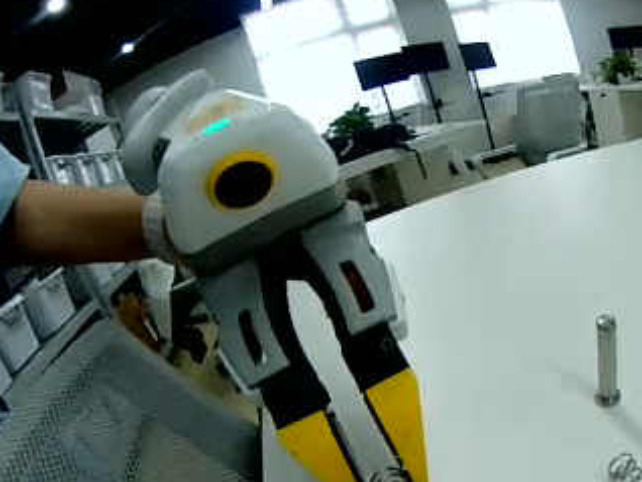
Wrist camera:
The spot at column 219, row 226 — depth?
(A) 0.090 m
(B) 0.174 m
B
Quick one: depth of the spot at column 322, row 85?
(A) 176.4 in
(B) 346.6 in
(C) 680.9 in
A
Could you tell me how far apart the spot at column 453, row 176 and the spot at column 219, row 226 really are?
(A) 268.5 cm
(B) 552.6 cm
A
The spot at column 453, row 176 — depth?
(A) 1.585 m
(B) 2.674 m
B
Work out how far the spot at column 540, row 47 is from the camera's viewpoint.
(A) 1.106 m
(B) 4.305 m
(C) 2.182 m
B
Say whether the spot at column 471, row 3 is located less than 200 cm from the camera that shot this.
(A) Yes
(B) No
B
